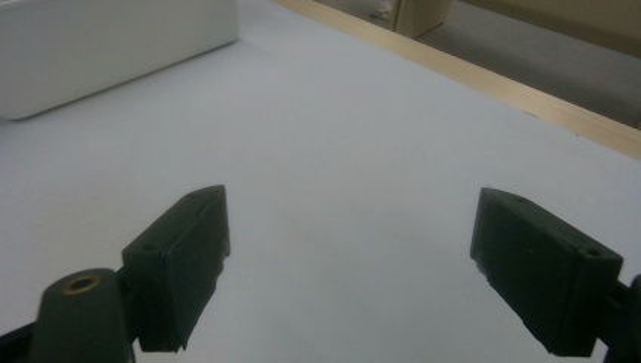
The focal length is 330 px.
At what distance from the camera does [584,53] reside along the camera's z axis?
6.290 feet

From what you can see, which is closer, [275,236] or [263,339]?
[263,339]

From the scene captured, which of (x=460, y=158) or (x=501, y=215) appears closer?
(x=501, y=215)

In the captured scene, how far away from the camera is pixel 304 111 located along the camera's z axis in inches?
12.89

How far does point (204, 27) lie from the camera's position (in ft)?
1.228

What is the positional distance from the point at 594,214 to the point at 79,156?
41.9cm

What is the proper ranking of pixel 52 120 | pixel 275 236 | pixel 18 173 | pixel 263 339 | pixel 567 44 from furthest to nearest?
pixel 567 44, pixel 52 120, pixel 18 173, pixel 275 236, pixel 263 339

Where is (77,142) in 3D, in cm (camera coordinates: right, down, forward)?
(-21.3, -3.3, 28.6)

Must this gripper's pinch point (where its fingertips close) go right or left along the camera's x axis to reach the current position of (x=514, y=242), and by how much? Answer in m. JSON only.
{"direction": "right", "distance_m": 0.039}

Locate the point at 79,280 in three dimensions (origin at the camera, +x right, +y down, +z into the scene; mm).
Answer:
(-46, 19, 62)

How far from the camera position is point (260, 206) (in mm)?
247

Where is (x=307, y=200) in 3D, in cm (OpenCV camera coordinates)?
(-1.0, 1.5, 25.2)

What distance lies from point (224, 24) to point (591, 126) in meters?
0.435

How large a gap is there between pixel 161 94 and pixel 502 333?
35.6 centimetres

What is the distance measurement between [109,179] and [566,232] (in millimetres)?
291

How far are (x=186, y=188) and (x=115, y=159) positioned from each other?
0.073m

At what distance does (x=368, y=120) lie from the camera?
1.052 ft

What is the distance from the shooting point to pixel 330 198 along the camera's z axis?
9.97 inches

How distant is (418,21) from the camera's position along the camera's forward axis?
1878mm

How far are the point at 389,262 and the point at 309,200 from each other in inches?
2.94

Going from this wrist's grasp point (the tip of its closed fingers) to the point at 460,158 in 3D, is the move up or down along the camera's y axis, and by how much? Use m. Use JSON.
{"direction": "up", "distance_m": 0.027}

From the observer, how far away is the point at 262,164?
276mm

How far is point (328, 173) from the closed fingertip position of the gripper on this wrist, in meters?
0.159

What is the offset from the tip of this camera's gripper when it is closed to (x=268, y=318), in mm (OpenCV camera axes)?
(-39, 74, 81)

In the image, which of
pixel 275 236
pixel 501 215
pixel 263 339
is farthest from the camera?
pixel 275 236

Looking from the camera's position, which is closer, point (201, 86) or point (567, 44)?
point (201, 86)

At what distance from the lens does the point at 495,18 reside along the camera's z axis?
220.5cm
